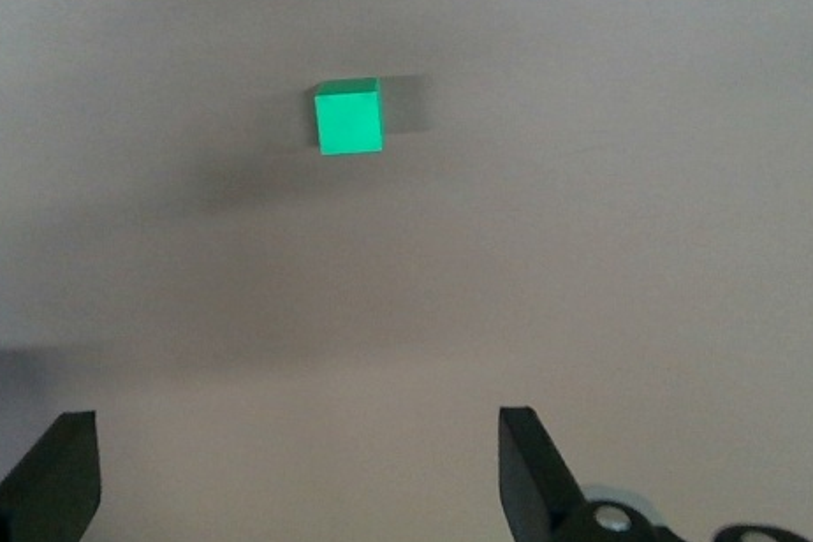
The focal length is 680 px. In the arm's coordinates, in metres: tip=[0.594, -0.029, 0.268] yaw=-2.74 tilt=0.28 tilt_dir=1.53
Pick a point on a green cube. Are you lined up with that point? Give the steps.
Green cube: pixel (349, 104)
Spot straight below the gripper: (370, 129)
Error right in the image ≈ -0.012 m
Error up in the image ≈ 0.015 m
Image right, in the arm's axes = (cos(yaw), sin(yaw)) = (cos(-2.74), sin(-2.74)) = (-0.920, -0.391)
Image up, in the arm's axes = (-sin(yaw), cos(yaw)) = (0.391, -0.920)
Move = error right × image right + error up × image up = -0.012 × (-0.920, -0.391) + 0.015 × (0.391, -0.920) = (0.017, -0.009) m
Goal = tip + move = (0.594, -0.029) + (0.017, -0.009) = (0.611, -0.038) m
Length of the move = √(0.017² + (-0.009)²) = 0.019 m
Lined up (within 0.02 m)? 0.019 < 0.02, so yes
